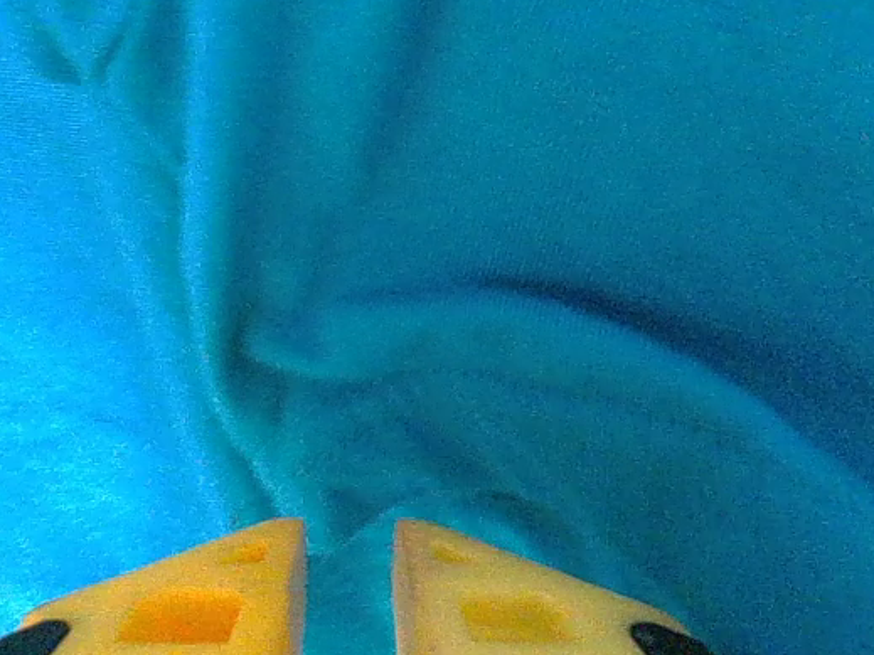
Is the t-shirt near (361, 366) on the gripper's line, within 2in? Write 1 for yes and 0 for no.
1
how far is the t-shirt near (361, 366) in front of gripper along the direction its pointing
1.3cm in the pointing direction.
